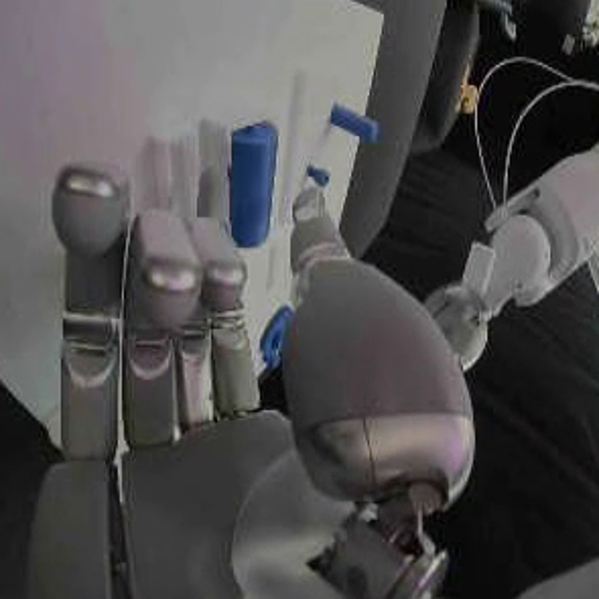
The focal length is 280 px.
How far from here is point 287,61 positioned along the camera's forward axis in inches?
5.88

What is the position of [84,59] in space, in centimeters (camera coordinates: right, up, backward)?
(-7.7, 6.9, -6.2)

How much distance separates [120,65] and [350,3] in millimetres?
196

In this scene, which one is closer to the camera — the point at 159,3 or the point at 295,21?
the point at 159,3

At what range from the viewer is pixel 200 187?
0.468 feet

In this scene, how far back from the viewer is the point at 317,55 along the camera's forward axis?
170mm

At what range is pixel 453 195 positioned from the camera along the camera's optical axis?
1.854m

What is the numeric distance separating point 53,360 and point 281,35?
0.670ft

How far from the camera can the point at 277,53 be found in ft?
0.458

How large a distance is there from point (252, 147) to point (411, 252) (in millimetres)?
1381

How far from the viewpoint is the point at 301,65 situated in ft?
0.533

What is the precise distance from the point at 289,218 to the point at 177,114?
147mm

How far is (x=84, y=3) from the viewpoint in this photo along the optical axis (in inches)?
1.99

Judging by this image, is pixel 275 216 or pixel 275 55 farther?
pixel 275 216

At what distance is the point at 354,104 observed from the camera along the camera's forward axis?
25.6 centimetres

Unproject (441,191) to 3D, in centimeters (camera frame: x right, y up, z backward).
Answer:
(107.0, 60.1, -183.0)

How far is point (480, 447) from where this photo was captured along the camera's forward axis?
0.847m

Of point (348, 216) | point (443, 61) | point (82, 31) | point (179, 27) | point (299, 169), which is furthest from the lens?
point (443, 61)

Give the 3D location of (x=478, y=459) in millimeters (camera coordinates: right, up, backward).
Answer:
(639, -463, -822)

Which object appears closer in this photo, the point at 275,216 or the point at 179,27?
the point at 179,27

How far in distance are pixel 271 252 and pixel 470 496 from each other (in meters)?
0.958

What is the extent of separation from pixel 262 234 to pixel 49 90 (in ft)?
0.425

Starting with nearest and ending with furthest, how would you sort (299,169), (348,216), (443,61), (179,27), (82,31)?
(82,31), (179,27), (299,169), (348,216), (443,61)
